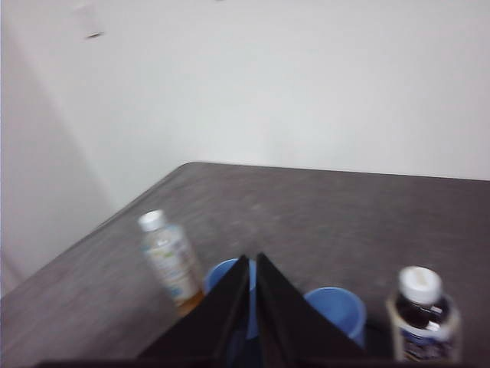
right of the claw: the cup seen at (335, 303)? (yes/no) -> Yes.
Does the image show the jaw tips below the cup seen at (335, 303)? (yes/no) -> No.
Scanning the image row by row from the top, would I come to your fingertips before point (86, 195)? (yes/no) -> No.
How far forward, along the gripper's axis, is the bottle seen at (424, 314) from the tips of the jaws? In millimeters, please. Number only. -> 143
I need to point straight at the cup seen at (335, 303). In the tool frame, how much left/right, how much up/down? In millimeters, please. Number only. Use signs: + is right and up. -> [112, -242]
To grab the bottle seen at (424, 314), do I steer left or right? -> right
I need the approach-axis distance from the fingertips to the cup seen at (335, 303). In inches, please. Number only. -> 10
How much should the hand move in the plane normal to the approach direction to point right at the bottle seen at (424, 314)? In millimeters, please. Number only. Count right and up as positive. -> [155, -151]
